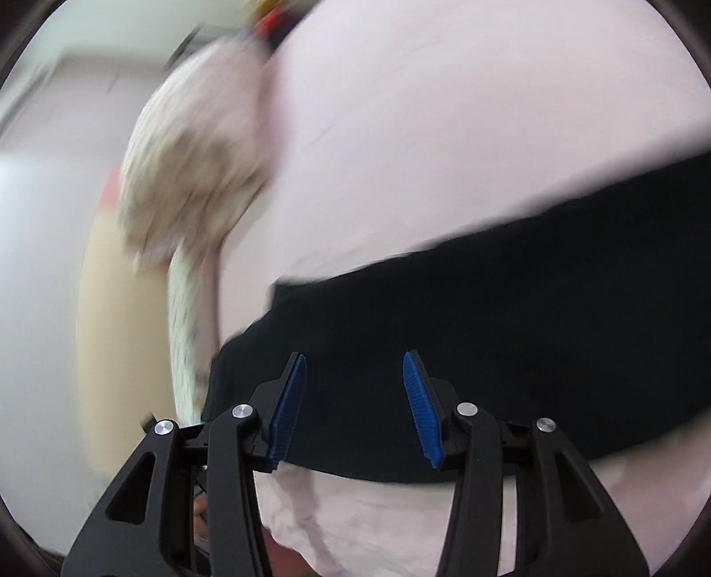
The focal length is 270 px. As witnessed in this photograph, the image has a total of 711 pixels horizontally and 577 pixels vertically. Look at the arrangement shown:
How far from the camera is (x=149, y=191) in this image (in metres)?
0.47

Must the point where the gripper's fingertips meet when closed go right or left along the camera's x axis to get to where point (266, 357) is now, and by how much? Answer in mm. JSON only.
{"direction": "left", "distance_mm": 118}

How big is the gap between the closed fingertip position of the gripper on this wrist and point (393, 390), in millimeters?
107

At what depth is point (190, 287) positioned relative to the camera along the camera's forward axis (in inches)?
25.38

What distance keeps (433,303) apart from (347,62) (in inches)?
17.00

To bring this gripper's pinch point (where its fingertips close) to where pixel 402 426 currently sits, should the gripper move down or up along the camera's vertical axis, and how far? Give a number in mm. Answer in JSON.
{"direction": "down", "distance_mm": 78}

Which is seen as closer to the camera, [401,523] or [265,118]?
[401,523]

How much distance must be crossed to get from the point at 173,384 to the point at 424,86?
105.9 centimetres

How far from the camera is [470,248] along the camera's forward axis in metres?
0.17

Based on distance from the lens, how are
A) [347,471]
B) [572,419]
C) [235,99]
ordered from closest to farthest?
1. [572,419]
2. [347,471]
3. [235,99]

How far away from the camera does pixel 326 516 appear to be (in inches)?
11.64

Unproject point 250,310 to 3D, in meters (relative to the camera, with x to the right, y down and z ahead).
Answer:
(-0.208, 0.037, 0.517)

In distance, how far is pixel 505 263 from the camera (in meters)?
0.16

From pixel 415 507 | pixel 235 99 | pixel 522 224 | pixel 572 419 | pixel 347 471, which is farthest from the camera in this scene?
pixel 235 99

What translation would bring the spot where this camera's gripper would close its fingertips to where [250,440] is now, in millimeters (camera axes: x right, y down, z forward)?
(-30, 5, -65)

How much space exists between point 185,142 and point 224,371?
0.42m

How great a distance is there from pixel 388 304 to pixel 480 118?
7.35 inches

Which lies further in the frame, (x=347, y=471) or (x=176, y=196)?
(x=176, y=196)

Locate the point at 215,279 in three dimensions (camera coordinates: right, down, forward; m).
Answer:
(-0.390, -0.033, 0.694)

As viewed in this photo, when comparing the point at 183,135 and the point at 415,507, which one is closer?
the point at 415,507

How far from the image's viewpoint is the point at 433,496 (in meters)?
0.19

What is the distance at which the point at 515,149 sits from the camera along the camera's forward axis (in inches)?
6.60

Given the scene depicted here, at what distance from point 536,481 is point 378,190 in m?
0.28

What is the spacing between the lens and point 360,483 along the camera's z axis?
0.842 feet

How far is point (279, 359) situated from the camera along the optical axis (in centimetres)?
32.1

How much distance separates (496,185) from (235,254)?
0.61 meters

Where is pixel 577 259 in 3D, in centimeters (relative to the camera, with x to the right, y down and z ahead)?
(13.9, -2.0, 13.1)
